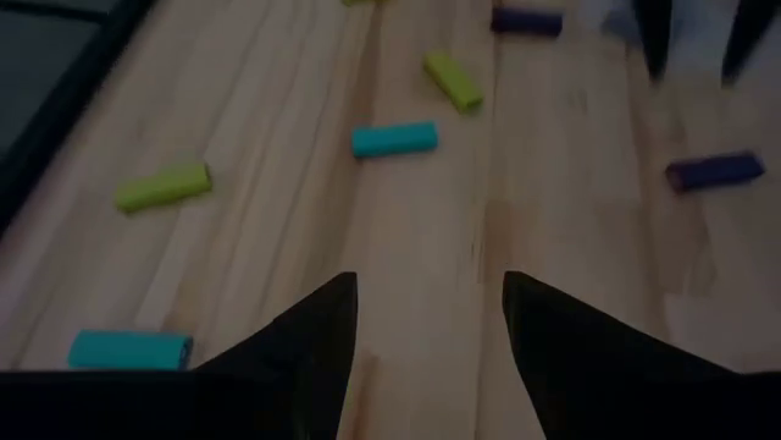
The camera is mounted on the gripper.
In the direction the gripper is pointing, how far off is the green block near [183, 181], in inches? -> Estimated 8.8 inches.
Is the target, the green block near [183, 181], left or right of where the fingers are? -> Left, judging by the image.
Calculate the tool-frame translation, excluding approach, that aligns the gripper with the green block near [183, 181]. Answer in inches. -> Move the gripper 7.3 inches to the left and 0.9 inches down.
